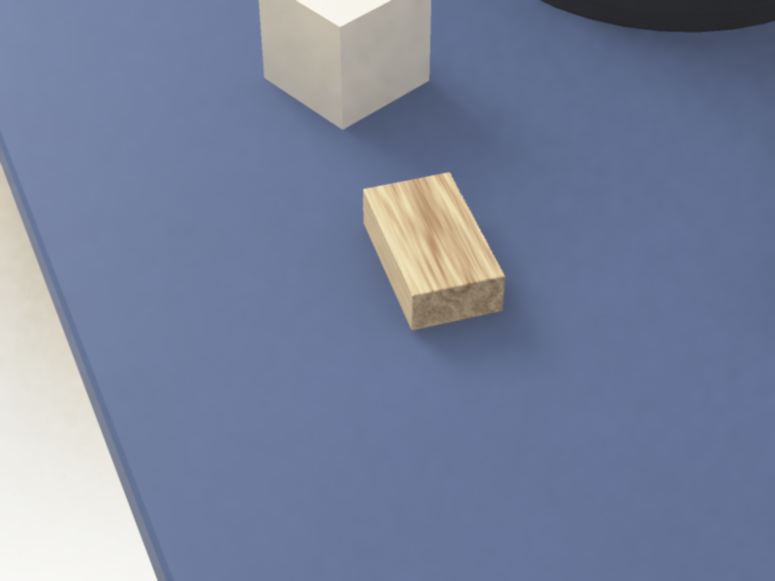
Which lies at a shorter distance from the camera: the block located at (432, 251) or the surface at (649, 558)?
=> The surface at (649, 558).
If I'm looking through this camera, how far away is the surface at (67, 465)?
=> 164.6 centimeters.
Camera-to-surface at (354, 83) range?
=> 60.7 centimeters.
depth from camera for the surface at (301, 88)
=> 62.6 centimeters.
